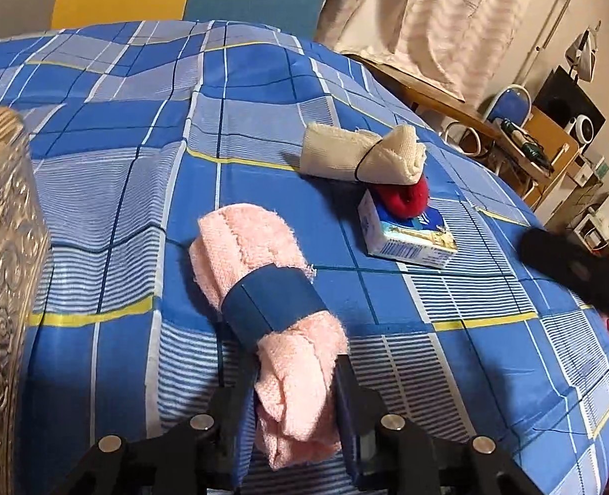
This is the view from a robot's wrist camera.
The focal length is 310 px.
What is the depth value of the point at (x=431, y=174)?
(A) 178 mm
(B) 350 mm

(B) 350 mm

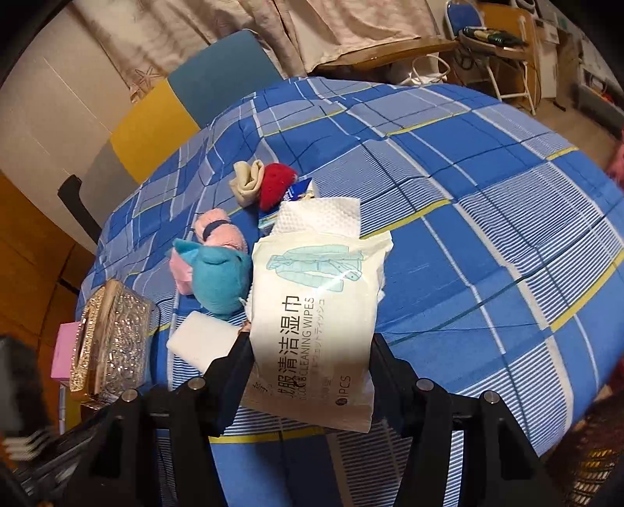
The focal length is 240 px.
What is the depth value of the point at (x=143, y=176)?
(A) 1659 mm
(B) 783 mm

(B) 783 mm

